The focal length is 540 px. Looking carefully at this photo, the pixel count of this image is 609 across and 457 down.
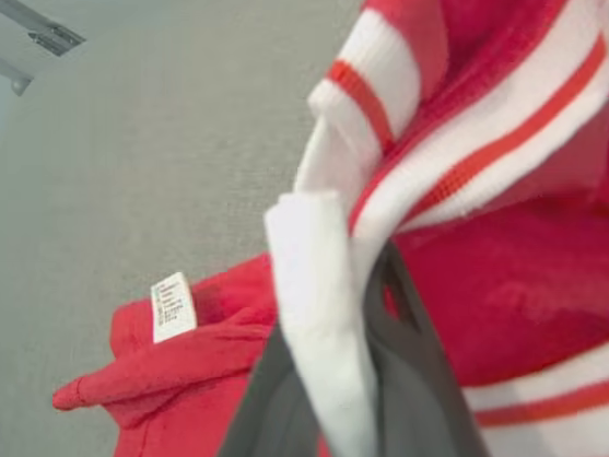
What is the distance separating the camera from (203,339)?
275 mm

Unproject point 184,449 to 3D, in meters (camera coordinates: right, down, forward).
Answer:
(-0.061, 0.113, 0.281)

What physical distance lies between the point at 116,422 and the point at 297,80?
0.234 meters

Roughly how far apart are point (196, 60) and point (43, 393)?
0.880ft

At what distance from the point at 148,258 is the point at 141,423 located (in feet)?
0.340

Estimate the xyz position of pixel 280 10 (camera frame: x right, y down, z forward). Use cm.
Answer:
(-1.7, -15.6, 38.2)

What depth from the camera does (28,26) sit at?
1.096m

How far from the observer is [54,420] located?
373 mm

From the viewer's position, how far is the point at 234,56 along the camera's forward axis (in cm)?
39.1

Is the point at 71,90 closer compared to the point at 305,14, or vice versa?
the point at 305,14

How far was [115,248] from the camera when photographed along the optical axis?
15.29 inches

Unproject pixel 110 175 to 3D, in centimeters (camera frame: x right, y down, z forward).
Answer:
(-15.2, -4.1, 43.2)

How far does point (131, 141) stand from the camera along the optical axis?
431mm

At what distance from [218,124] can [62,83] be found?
310mm

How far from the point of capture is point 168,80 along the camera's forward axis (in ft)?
1.432

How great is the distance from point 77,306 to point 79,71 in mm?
289

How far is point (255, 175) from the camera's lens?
322 mm

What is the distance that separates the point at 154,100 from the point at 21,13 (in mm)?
838

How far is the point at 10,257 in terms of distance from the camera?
1.629 ft
